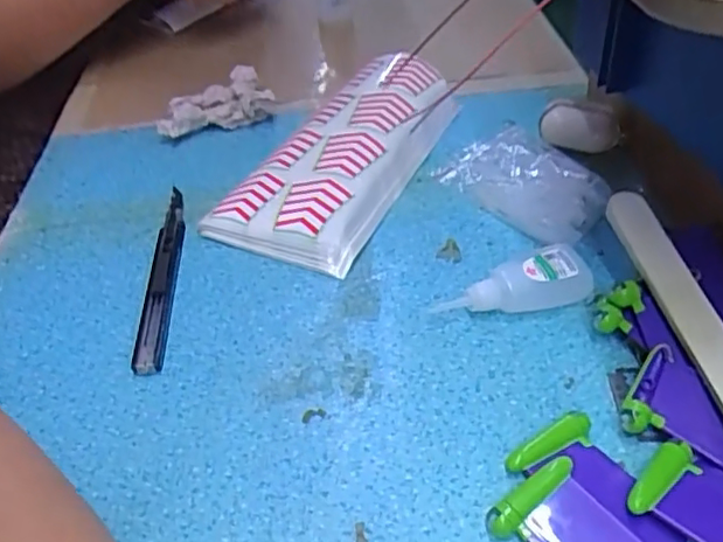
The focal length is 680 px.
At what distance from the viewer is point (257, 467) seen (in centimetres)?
31.0

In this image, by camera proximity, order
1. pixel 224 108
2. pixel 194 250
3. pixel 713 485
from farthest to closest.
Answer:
pixel 224 108 → pixel 194 250 → pixel 713 485

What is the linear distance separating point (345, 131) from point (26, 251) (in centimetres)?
22.3

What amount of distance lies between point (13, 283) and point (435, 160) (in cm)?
28.4

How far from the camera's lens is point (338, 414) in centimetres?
33.0

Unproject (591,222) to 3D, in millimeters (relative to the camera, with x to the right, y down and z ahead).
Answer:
(137, -29, 412)

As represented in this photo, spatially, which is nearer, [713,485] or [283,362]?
[713,485]

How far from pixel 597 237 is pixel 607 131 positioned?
0.092 m

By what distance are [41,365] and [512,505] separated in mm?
251

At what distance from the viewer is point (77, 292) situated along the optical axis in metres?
0.399

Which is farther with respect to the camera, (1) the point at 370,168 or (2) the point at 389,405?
(1) the point at 370,168

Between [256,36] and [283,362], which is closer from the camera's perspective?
[283,362]

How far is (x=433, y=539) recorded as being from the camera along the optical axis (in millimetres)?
284

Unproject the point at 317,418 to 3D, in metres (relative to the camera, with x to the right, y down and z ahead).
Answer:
(-0.022, 0.071, 0.328)

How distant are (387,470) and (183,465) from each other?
9.4 centimetres

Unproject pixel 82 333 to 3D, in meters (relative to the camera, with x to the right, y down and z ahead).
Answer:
(-0.156, 0.035, 0.375)

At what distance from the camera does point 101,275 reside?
409 millimetres

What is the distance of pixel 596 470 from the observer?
0.295 meters

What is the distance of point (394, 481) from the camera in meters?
0.302

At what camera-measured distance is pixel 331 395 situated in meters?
0.338

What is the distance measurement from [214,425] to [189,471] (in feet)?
0.085

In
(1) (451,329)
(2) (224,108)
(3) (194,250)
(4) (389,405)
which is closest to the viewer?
(4) (389,405)

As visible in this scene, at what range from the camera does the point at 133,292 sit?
39.5cm
